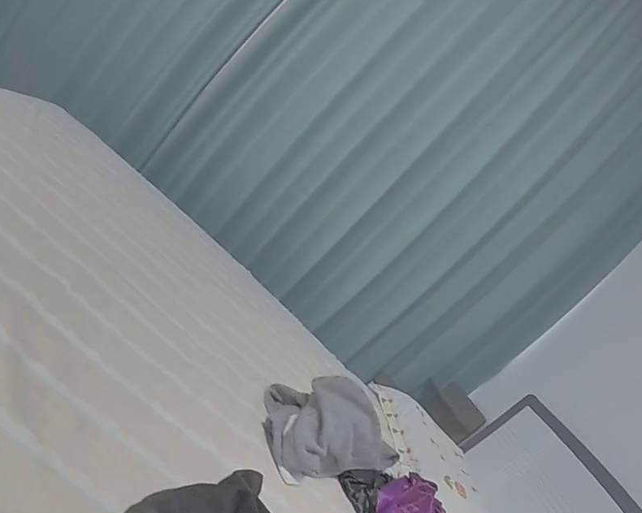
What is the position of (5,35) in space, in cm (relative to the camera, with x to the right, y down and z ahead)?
(-126.2, -109.9, 151.2)

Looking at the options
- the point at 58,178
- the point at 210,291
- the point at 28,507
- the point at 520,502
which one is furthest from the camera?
the point at 520,502

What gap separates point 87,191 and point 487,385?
174.9cm

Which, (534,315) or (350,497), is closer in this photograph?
(350,497)

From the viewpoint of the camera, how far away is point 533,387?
1.627 metres

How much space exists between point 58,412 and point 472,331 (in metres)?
1.811

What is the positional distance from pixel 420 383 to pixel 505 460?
574 mm

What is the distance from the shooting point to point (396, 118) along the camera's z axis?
5.539 ft

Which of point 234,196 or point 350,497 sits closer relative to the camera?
point 350,497

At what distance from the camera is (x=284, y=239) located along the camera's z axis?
1709 millimetres

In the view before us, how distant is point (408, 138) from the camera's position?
1.699 meters

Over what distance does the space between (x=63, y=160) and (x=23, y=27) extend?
4.145 feet

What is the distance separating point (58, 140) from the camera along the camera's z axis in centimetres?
93.9

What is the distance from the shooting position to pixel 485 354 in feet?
6.165

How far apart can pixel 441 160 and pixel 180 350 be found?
143.4 cm

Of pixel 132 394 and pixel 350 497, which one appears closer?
pixel 132 394

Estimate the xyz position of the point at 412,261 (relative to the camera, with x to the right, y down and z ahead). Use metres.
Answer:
(0.363, 0.013, 1.768)

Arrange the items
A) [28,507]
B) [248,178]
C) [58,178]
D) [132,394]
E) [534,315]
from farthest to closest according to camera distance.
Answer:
[534,315]
[248,178]
[58,178]
[132,394]
[28,507]

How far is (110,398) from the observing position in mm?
344

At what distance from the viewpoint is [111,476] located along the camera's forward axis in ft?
0.885

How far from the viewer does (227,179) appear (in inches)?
65.41

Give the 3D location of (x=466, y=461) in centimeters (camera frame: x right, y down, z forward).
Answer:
(56.1, 68.9, 142.9)

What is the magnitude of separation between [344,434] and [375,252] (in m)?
1.207
